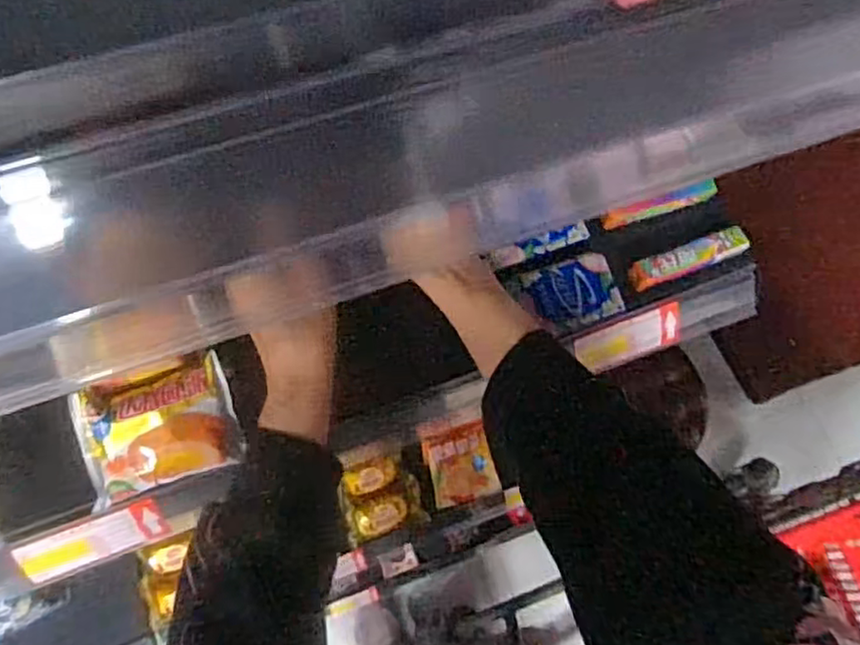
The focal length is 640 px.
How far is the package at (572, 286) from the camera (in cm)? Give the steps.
Edges: (530, 310), (615, 277)
Real span ~ 6.8 cm
Apparent span = sqrt((615 - 530)**2 + (310 - 277)**2) = 91 px
Depth = focal length * real span / apparent span = 640 * 6.8 / 91 = 47.8 cm
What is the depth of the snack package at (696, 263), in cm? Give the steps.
Edges: (629, 281), (747, 238)
Real span ~ 9.8 cm
Apparent span = sqrt((747 - 629)**2 + (281 - 238)**2) = 126 px
Depth = focal length * real span / apparent span = 640 * 9.8 / 126 = 49.8 cm
